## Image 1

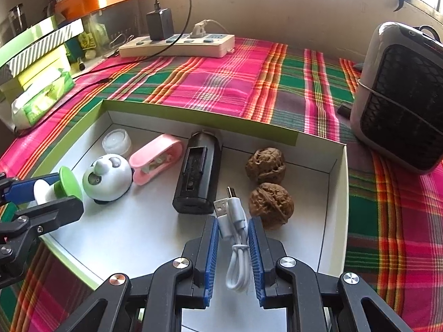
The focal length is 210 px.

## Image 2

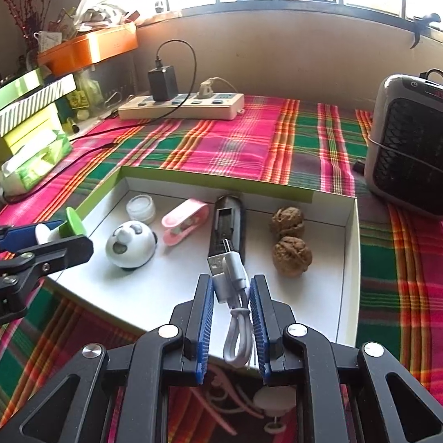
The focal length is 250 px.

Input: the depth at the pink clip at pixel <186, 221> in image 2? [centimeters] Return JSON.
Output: {"estimate_cm": 21.2}
